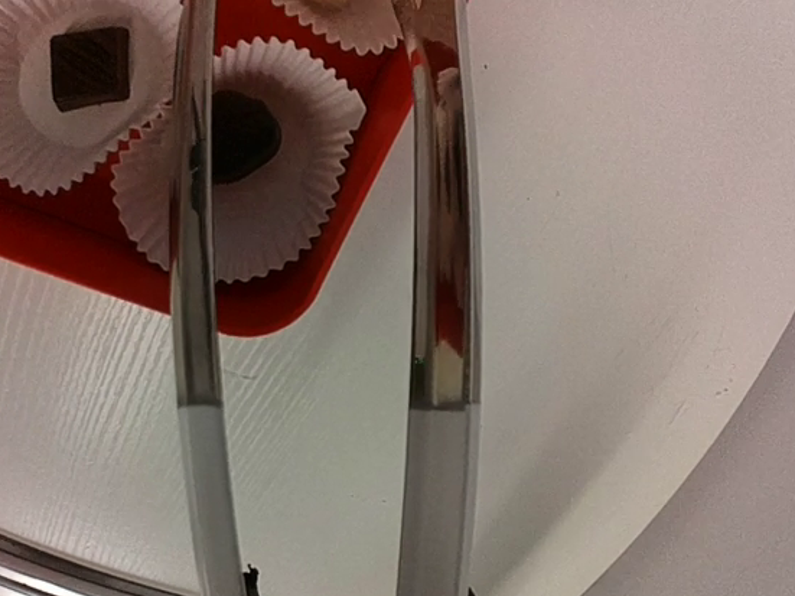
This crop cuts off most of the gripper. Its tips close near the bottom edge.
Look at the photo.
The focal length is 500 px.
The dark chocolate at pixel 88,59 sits 5.0 inches from the camera.
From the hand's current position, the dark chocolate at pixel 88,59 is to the left.
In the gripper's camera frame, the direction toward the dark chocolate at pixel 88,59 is up.
